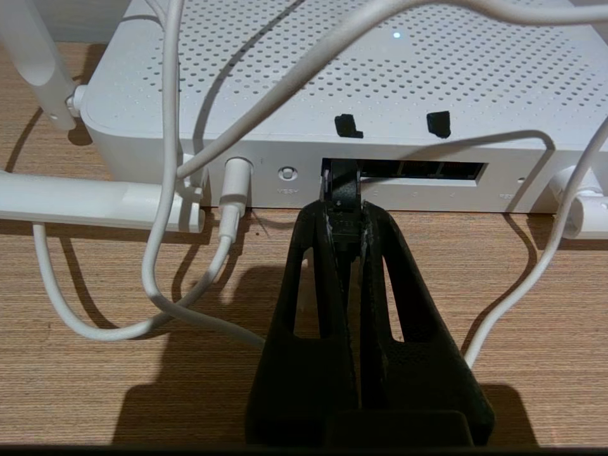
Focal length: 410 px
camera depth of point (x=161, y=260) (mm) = 156
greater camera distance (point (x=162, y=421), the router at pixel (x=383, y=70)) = router at pixel (x=383, y=70)
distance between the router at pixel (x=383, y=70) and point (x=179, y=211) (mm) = 97
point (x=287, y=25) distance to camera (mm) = 181
